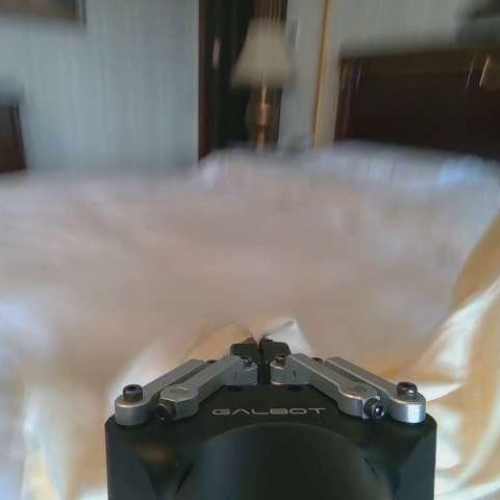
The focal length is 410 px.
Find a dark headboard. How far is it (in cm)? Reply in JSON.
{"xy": [463, 99], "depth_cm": 179.9}
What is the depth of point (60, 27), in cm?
302.3
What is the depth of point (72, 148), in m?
3.325
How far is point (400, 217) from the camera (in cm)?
101.7
